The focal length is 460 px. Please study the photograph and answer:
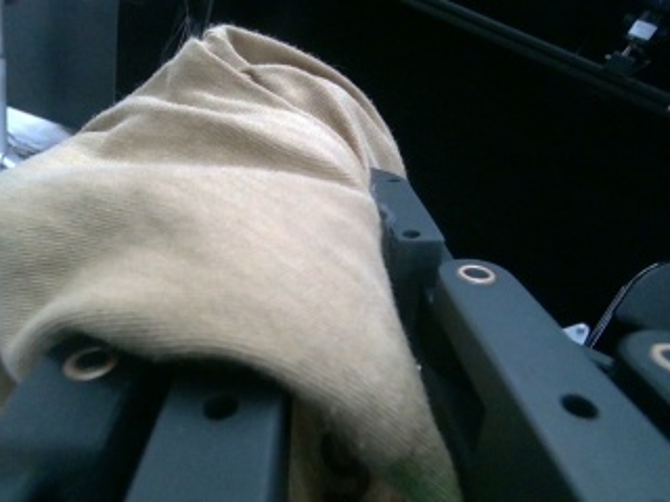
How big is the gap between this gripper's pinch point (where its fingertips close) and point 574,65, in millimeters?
1190

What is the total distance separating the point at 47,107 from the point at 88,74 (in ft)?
1.08

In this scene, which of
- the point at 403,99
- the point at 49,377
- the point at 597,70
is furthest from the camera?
the point at 403,99

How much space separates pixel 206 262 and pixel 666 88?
1.29 meters

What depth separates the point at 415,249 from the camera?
0.09m

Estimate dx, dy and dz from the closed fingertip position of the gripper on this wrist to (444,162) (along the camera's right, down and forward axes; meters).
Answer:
(0.302, -0.241, 1.164)

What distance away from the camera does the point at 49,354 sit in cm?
6.3

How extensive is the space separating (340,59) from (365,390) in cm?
134.2

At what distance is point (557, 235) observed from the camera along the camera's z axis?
1.23m

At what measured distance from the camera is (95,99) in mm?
1651

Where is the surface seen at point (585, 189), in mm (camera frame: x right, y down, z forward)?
(623, -155, 1169)

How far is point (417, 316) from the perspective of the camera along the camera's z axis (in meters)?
0.09

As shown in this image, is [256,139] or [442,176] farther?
[442,176]

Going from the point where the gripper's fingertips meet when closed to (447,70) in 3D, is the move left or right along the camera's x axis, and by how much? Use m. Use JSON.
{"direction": "right", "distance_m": 0.289}

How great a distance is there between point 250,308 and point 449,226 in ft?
4.28

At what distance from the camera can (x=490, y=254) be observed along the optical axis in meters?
1.30

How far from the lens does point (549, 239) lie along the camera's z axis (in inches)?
48.73

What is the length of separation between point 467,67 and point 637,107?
39.0 cm

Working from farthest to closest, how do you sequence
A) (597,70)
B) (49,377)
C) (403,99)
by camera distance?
(403,99) → (597,70) → (49,377)

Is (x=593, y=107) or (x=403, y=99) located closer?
(x=593, y=107)

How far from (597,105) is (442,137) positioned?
36.0 centimetres

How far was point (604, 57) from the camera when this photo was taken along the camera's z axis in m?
1.07

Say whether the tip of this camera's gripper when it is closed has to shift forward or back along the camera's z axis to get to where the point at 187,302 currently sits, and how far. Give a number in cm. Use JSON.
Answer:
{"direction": "back", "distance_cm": 4.4}

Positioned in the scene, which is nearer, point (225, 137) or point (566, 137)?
point (225, 137)

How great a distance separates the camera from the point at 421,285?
92 millimetres

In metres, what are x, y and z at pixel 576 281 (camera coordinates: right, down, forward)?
(0.642, 0.081, 1.245)

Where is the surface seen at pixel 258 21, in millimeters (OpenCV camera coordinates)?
(-228, -682, 1335)
